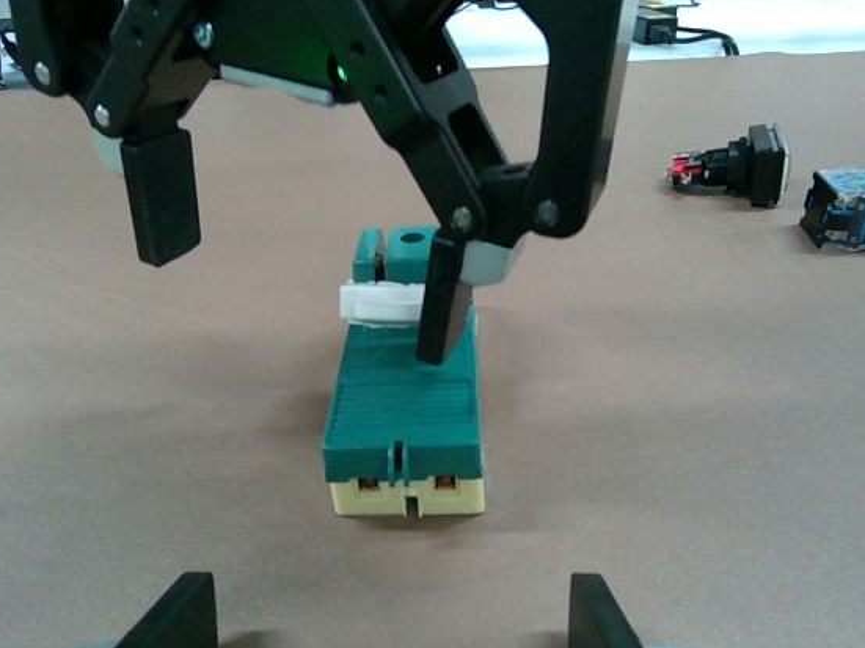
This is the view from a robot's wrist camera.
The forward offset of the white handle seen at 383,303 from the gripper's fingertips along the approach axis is 0.024 metres.
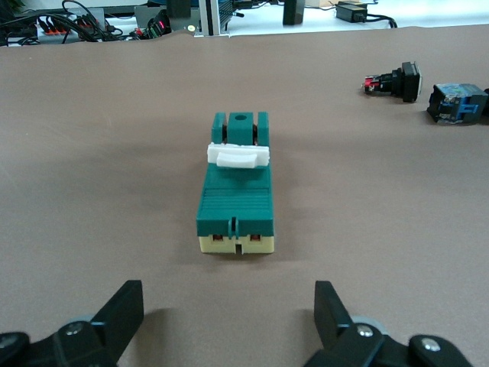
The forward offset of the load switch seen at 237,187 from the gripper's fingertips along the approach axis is 0.022 metres.
